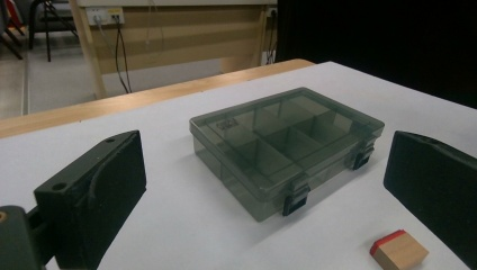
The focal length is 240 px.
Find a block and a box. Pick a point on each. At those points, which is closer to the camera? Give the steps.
Block: pixel (397, 251), depth ≈ 19.2 cm
Box: pixel (287, 147), depth ≈ 25.1 cm
Depths: 19.2 < 25.1
Closer to the camera: block
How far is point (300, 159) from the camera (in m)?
0.235
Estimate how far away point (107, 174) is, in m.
0.066
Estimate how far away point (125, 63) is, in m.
1.417
